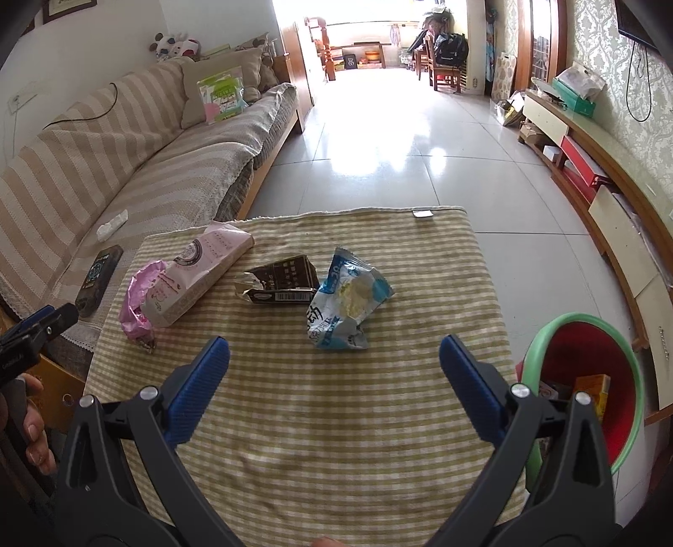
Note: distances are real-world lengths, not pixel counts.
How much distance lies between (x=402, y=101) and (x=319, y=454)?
2445 millimetres

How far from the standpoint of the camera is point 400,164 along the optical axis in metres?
1.215

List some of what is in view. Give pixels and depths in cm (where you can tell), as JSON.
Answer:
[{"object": "snack packet", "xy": [347, 301], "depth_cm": 21.9}, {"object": "carton", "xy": [198, 275], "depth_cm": 26.4}, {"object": "low TV cabinet", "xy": [613, 173]}, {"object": "brown wrapper", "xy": [281, 280], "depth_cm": 27.0}, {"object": "pink bag", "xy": [134, 307], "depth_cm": 22.6}]

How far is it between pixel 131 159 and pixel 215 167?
57.0 cm

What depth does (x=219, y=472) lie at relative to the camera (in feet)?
0.518

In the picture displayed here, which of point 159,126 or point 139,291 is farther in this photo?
point 159,126

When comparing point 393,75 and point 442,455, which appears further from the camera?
point 393,75

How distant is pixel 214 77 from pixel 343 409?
1.508m

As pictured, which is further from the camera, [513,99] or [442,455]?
[513,99]

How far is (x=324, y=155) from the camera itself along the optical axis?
1370mm

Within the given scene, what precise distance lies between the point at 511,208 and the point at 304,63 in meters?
1.979

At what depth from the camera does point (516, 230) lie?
0.845 m

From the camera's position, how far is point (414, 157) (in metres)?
1.242

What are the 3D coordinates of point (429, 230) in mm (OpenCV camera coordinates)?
(117, -41, 303)

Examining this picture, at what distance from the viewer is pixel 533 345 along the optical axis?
0.205m

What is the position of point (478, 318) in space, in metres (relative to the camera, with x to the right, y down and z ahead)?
(0.139, 0.053, 0.220)

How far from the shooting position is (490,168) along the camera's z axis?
1.126m

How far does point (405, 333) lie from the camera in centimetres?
22.8
